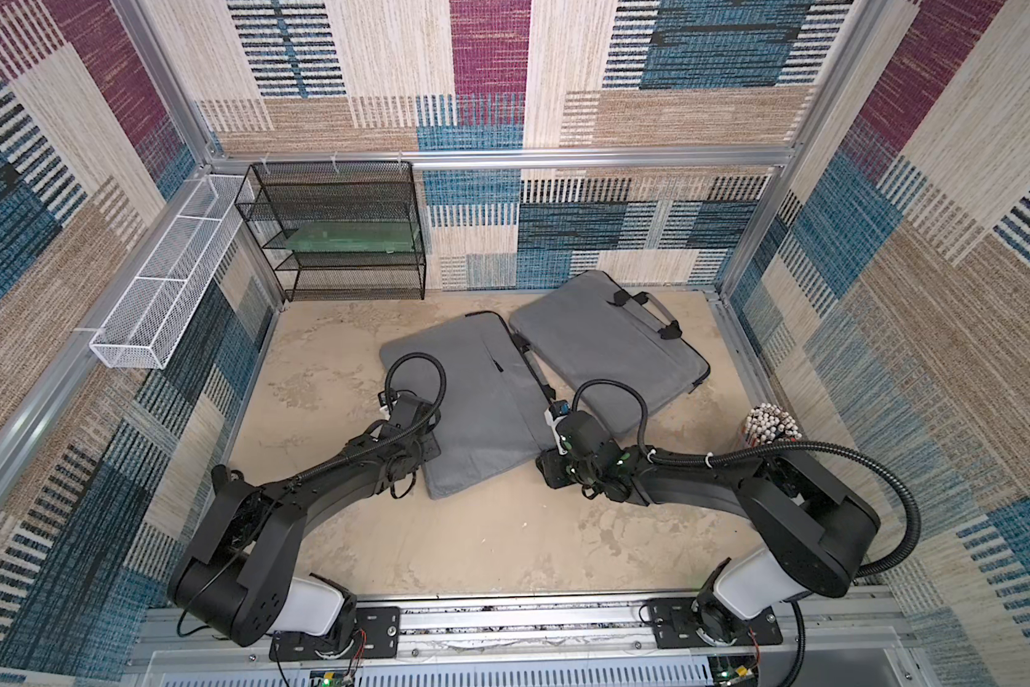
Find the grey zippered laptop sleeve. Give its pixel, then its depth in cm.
(495, 417), 96.2 cm
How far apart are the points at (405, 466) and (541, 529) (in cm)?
32.2
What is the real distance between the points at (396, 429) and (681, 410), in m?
0.633
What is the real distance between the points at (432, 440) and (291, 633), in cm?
37.2
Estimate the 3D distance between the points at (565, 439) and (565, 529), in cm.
22.3
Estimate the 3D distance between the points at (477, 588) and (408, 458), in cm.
29.0
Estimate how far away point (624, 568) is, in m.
0.816
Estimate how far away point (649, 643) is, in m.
0.748
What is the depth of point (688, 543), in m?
0.839
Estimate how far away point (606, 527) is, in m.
0.858
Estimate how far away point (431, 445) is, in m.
0.836
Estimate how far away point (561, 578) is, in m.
0.805
